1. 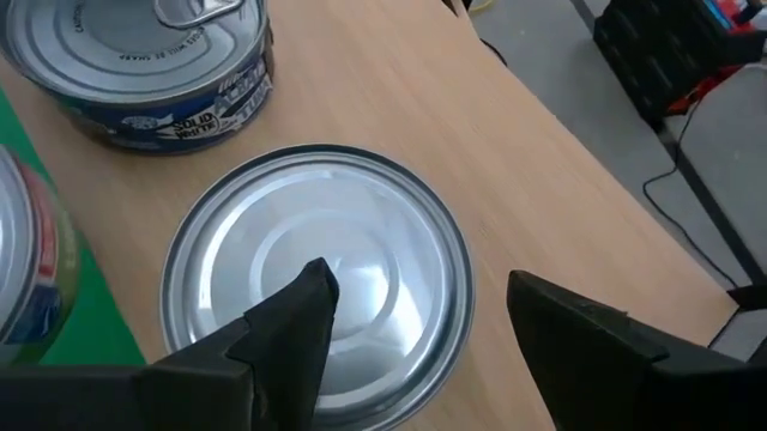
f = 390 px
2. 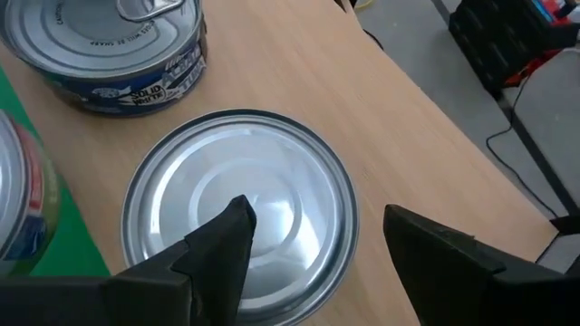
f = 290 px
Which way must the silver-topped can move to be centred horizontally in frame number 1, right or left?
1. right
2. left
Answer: 1. right
